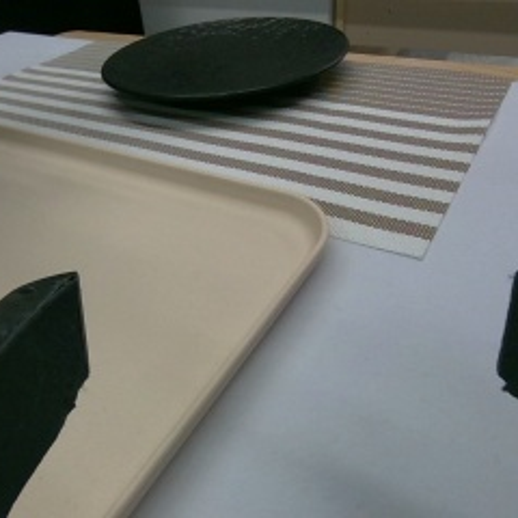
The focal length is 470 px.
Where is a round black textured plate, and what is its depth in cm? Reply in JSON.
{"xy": [219, 59], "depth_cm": 42.2}
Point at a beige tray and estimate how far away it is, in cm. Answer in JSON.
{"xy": [191, 247], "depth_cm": 22.5}
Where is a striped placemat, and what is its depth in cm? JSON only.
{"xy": [365, 143], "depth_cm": 29.4}
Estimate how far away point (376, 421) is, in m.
0.151
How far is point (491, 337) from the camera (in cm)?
17.3
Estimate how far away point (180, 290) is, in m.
0.203
